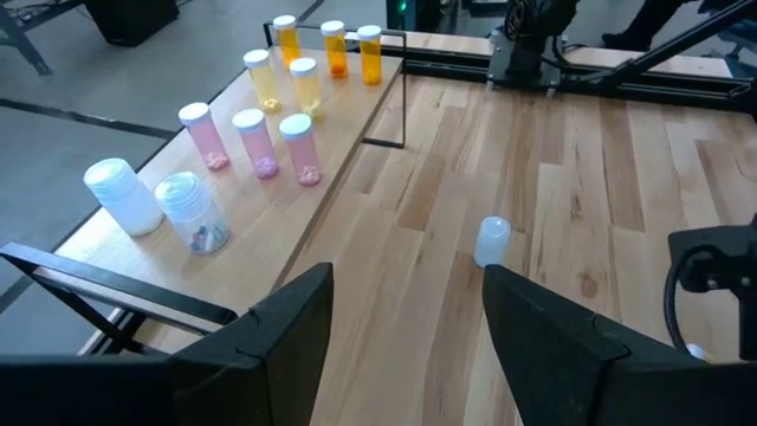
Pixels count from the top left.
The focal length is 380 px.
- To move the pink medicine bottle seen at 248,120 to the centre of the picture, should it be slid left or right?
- Right
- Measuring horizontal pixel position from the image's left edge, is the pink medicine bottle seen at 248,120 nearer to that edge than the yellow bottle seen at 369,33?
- Yes
